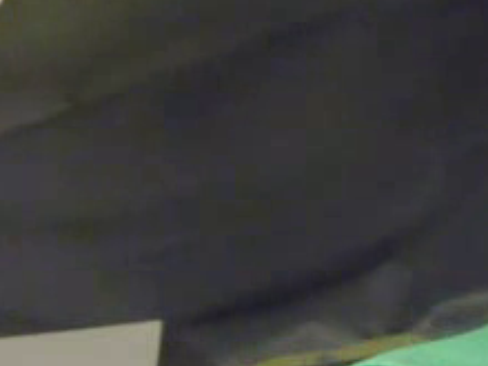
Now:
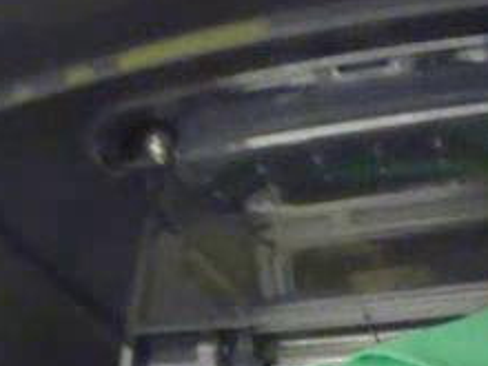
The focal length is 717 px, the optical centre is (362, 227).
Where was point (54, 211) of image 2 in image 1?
out of view
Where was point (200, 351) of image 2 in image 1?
out of view
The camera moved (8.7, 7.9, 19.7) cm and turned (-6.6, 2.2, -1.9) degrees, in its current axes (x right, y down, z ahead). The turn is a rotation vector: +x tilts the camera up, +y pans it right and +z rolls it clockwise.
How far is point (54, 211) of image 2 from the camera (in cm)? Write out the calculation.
Match in image 1: out of view, so can't triangulate
Depth ≈ 27.0 cm
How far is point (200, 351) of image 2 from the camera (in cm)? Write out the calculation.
Match in image 1: out of view, so can't triangulate
Depth ≈ 39.7 cm
